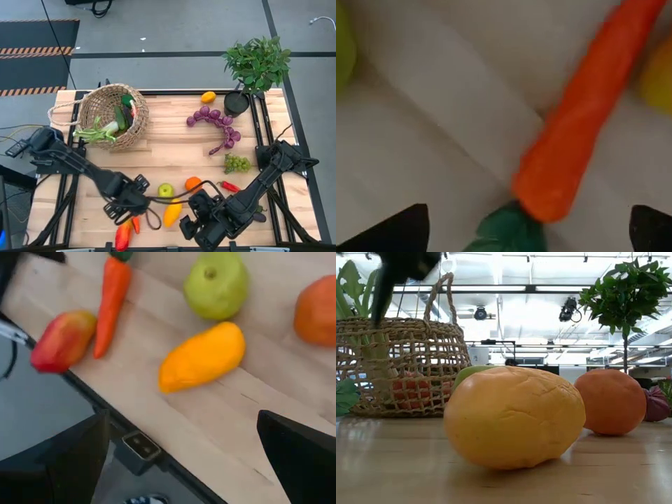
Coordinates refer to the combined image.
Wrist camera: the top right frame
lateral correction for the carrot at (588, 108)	right 3.2 centimetres
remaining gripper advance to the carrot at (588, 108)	7.7 centimetres
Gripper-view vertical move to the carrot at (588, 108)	up
